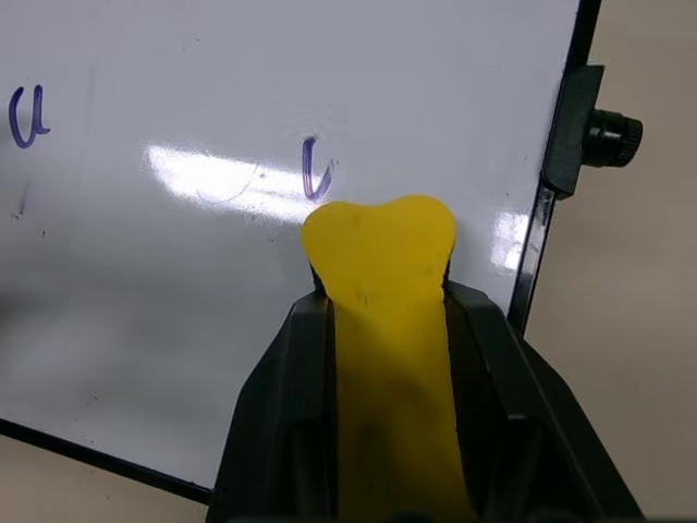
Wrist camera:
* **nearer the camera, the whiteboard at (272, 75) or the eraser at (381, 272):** The eraser.
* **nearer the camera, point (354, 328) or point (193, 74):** Point (354, 328).
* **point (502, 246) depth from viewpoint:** 112 millimeters.
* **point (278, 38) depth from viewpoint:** 123 millimeters.
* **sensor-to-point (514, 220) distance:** 112 millimeters.
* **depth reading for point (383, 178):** 118 millimeters.
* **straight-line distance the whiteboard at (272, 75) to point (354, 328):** 78 millimeters.
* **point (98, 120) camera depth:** 130 millimeters.
